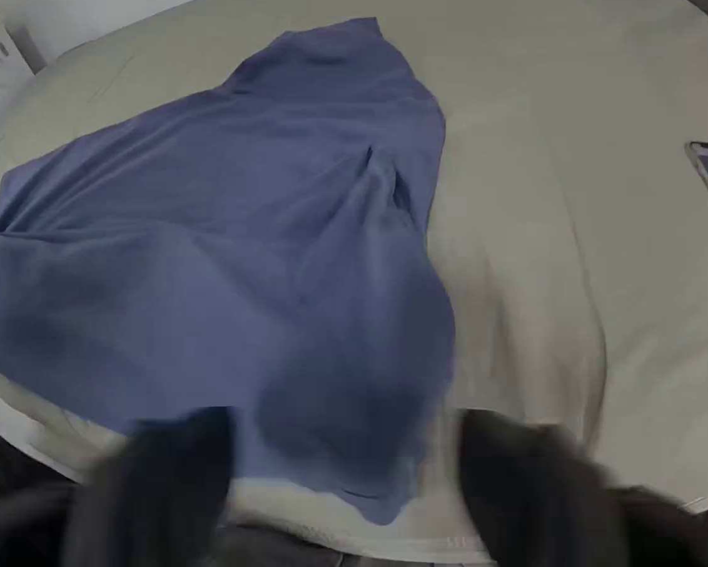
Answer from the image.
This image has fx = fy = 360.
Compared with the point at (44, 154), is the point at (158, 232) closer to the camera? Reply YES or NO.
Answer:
YES
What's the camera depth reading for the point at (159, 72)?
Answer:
16.6 inches
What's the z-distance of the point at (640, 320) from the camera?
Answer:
6.6 inches
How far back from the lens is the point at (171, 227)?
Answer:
10.0 inches
